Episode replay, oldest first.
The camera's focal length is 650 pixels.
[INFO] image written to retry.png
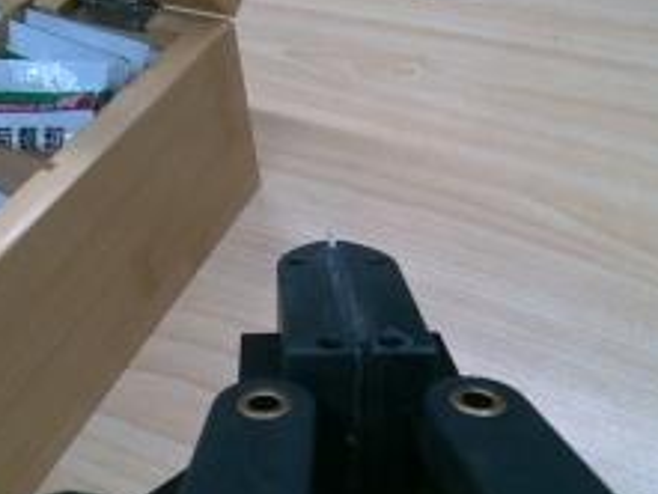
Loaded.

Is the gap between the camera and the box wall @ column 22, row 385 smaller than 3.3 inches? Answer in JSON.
{"result": false}
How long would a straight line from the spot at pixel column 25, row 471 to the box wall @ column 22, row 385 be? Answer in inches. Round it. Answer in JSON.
{"result_in": 1}
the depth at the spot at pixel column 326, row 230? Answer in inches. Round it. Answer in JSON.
{"result_in": 10}
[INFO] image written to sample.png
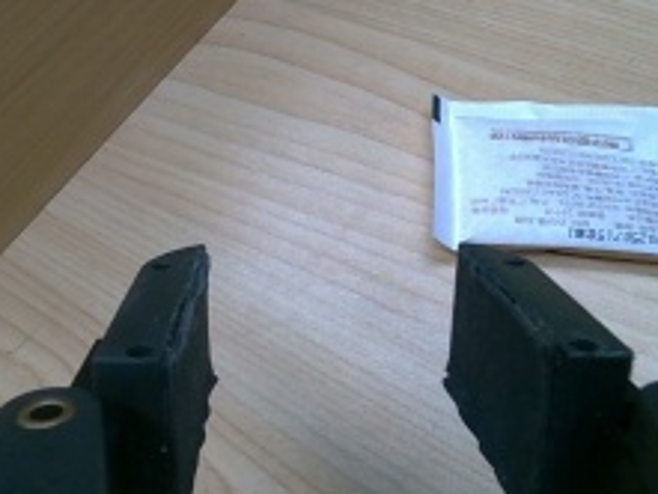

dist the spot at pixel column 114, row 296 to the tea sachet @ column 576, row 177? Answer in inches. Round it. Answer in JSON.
{"result_in": 5}
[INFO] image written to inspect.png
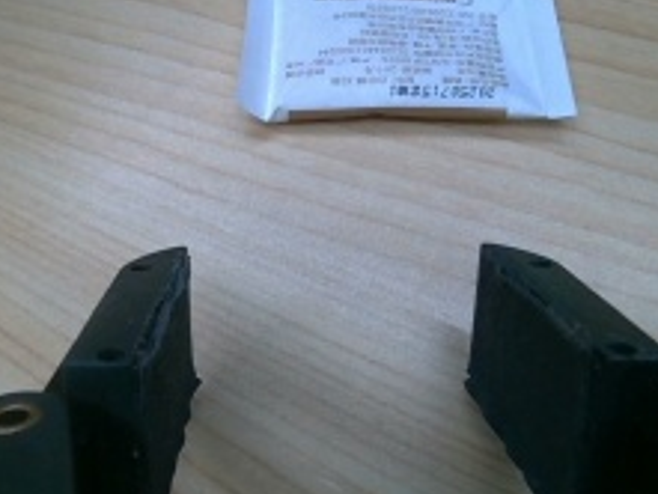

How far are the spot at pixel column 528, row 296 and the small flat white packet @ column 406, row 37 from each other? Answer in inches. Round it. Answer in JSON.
{"result_in": 3}
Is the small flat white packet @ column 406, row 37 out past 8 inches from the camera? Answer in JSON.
{"result": false}
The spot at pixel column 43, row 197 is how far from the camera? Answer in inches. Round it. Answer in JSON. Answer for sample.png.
{"result_in": 7}
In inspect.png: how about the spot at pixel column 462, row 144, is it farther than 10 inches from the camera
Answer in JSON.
{"result": false}
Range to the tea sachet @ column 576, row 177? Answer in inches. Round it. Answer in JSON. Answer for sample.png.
{"result_in": 6}
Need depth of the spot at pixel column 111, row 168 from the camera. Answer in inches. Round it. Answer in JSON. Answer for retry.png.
{"result_in": 7}
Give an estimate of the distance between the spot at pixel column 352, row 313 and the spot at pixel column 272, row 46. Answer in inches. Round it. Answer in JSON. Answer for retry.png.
{"result_in": 11}
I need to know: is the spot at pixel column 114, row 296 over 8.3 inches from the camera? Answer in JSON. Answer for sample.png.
{"result": false}
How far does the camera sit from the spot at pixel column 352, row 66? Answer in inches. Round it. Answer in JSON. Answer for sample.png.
{"result_in": 8}
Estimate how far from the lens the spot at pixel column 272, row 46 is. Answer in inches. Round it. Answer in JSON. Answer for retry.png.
{"result_in": 13}
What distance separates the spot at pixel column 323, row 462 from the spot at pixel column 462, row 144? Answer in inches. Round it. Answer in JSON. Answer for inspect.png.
{"result_in": 3}
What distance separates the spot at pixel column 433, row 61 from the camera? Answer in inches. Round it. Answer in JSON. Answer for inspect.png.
{"result_in": 5}
